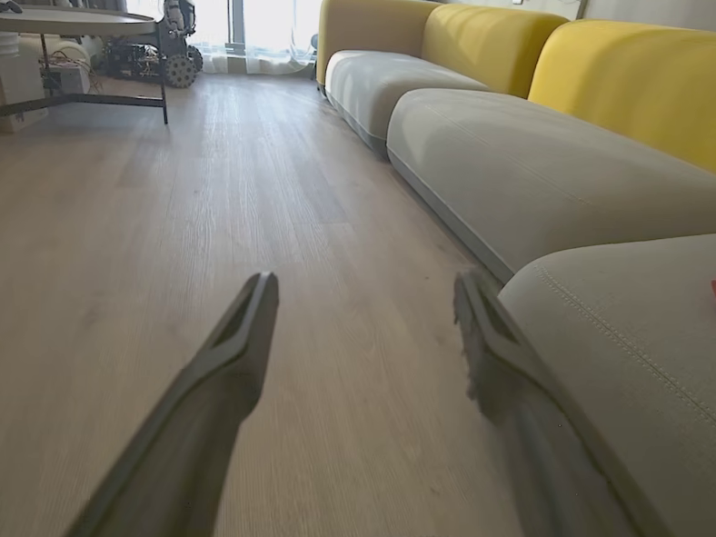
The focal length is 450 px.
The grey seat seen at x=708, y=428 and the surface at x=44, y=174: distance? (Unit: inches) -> 71.2
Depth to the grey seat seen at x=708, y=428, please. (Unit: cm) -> 38.9
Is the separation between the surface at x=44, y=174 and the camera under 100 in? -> yes
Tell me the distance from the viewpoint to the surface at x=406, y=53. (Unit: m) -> 2.671
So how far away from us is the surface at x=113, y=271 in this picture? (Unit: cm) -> 107.6
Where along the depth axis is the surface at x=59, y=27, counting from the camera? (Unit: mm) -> 1614
